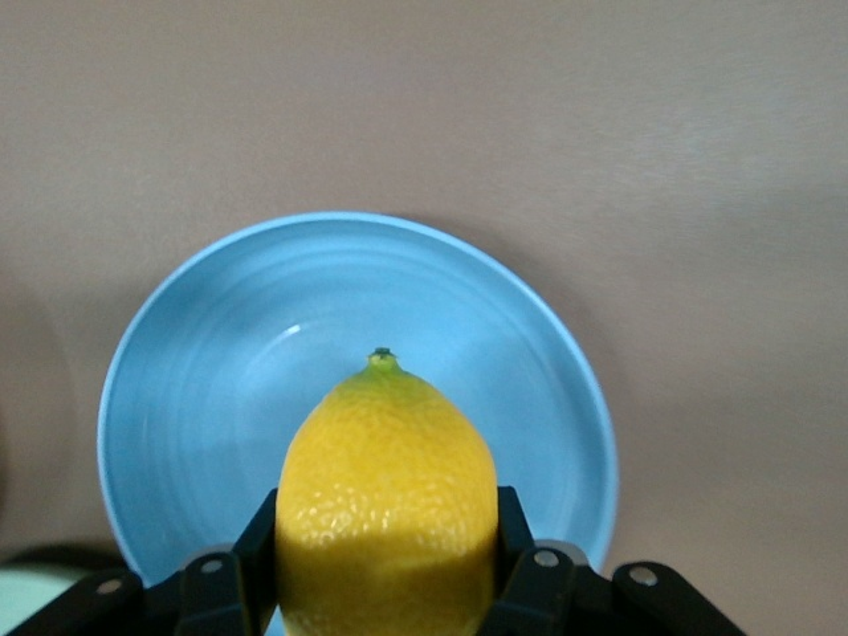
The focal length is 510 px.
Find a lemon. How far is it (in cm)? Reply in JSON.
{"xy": [387, 529], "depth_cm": 11.6}
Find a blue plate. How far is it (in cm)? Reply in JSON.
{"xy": [240, 343], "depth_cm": 20.9}
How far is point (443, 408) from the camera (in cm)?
14.1
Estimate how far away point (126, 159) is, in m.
0.21
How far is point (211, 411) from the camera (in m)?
0.22
